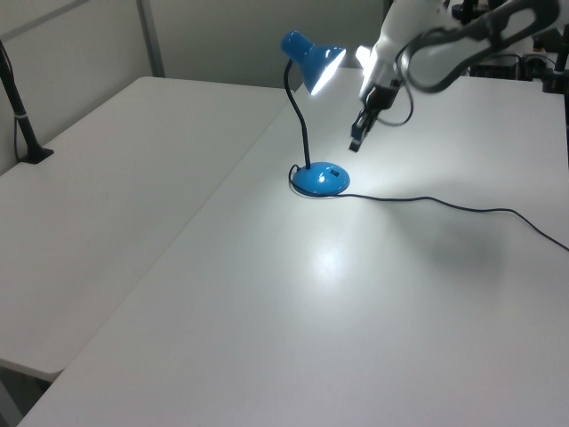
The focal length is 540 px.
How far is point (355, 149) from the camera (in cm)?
118.7
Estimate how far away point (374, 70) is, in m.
1.049
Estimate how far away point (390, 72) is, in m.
1.036
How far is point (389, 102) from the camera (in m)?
1.093
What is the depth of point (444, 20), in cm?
97.0
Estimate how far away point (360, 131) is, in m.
1.105
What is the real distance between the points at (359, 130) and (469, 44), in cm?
29.1
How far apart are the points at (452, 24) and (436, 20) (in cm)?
2.9
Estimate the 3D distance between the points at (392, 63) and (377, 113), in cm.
13.7
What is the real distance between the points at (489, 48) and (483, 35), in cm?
2.4
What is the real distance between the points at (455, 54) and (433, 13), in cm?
12.6
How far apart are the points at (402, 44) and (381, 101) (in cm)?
12.5
